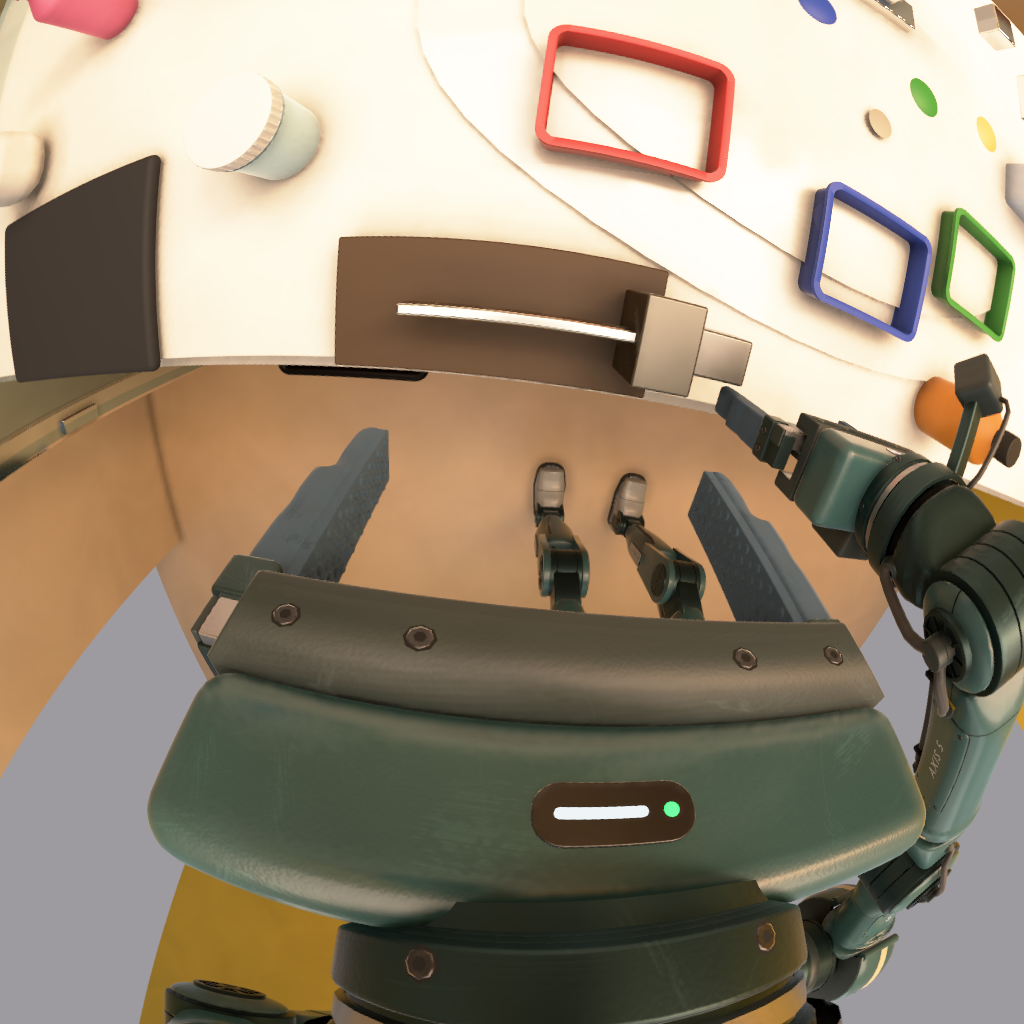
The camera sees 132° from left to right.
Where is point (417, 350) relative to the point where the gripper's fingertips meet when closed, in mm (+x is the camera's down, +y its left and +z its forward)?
(-105, 82, 154)

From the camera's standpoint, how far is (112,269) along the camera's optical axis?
0.258 meters

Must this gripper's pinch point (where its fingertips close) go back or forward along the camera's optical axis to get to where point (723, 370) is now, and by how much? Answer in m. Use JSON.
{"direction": "forward", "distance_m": 0.105}

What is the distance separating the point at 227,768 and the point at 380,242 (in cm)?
32.2

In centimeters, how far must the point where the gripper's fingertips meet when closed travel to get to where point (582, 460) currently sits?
119.6

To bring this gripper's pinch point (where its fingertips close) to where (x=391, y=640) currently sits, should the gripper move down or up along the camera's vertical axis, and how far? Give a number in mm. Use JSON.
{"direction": "down", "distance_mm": 31}

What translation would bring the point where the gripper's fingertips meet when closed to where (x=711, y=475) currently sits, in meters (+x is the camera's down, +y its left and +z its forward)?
(0.001, -0.058, -0.006)

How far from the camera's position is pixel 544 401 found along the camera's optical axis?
1232mm

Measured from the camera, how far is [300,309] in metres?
0.314

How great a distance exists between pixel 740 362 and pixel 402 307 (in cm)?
21.9

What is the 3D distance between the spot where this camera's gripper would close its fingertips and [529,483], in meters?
1.216

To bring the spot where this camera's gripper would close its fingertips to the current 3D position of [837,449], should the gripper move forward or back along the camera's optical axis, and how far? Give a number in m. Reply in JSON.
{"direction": "forward", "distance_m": 0.022}

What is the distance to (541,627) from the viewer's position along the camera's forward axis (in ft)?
0.210

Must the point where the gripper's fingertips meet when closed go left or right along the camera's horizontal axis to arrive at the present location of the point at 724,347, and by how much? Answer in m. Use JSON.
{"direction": "right", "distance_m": 0.124}

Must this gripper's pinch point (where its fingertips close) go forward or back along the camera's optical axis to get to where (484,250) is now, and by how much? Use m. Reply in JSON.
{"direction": "forward", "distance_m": 0.117}

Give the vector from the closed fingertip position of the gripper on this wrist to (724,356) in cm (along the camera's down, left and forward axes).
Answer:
(-8.7, -12.5, 10.1)

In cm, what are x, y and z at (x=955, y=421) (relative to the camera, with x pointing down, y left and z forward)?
(-8.8, -43.2, 27.1)

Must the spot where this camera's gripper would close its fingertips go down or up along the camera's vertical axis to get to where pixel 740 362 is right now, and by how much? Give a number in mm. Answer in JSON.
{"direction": "up", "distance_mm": 85}

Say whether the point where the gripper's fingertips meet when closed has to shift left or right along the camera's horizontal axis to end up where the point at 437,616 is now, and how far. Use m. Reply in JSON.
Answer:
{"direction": "left", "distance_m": 0.023}
